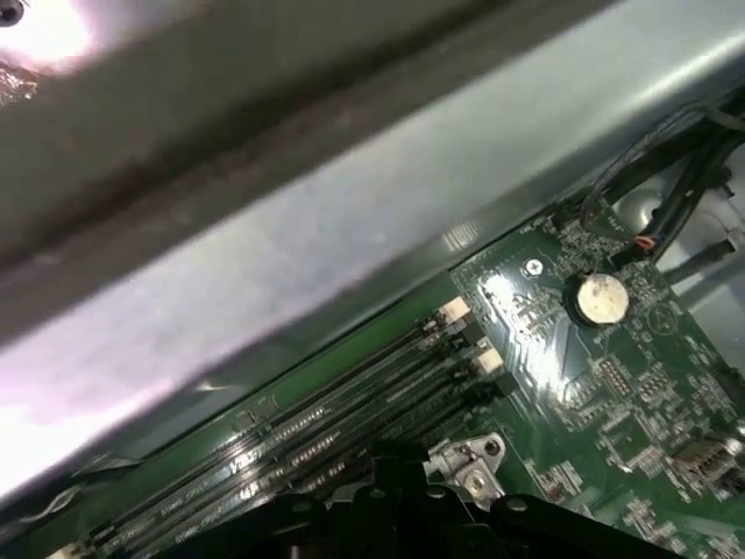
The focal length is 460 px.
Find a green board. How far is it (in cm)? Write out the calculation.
Position in the image: (614, 396)
Endpoints: (494, 405), (715, 377)
Size in the image = sqrt((715 - 494)**2 + (405 - 377)**2) = 223 px
Physical size ~ 8.9 cm
Distance = focal length * physical size / size in the image = 460 * 8.9 / 223 = 18.4 cm
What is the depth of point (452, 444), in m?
0.167
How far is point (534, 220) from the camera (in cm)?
18.2
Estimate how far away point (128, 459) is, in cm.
15.5
